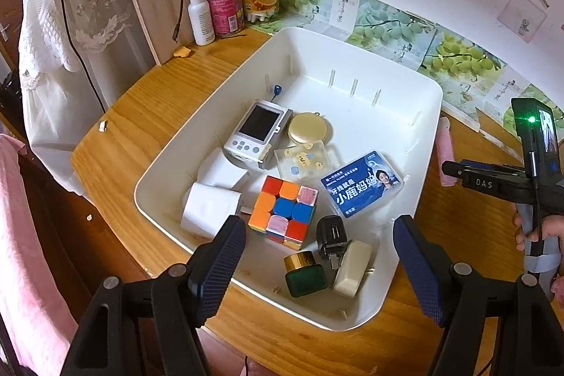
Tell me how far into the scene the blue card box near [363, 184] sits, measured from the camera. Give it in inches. ~10.8 in
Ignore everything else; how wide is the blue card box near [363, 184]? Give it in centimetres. ~5.4 cm
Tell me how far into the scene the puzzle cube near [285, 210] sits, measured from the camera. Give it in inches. ~9.1 in
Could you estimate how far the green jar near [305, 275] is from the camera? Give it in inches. ~8.5 in
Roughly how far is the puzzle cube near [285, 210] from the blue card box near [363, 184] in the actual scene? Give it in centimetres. ~9.4 cm
